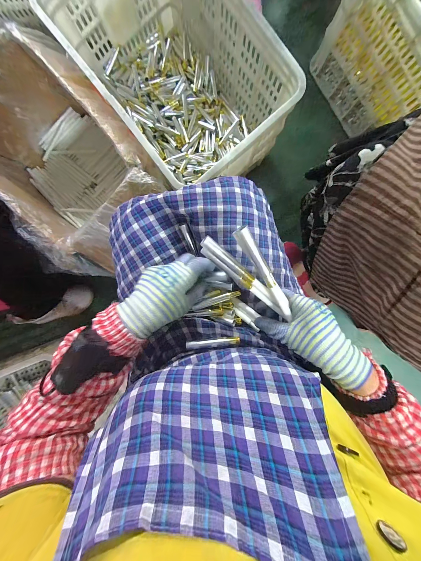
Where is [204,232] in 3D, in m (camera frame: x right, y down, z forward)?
(-0.010, -0.078, 0.319)

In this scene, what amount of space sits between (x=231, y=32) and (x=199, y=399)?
76.2 cm

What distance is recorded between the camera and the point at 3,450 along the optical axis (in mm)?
214

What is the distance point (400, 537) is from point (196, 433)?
0.153 m

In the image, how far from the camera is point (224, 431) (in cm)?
17.7

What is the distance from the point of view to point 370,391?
23.7 cm

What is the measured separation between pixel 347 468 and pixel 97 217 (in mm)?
552

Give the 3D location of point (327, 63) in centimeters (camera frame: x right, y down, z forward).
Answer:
(35.9, -66.4, 60.1)

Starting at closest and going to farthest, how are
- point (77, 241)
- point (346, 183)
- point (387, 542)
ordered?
point (387, 542) → point (346, 183) → point (77, 241)

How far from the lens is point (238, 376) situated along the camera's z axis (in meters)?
0.212

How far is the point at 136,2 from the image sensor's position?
1.698ft

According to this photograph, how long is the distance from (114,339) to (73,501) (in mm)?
139

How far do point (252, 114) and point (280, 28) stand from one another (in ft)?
1.394

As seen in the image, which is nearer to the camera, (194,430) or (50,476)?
(194,430)

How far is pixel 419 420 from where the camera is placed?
0.745 feet

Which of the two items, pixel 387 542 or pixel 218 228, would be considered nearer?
pixel 387 542

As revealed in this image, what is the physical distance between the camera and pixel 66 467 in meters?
0.225

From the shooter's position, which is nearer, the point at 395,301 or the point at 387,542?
the point at 387,542

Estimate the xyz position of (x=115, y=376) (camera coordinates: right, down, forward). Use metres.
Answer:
(-0.127, 0.129, 0.264)

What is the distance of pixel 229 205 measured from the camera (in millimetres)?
305

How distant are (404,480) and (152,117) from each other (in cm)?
95.0

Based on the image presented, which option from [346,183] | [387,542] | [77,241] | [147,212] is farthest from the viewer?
[77,241]

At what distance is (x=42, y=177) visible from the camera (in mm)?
632
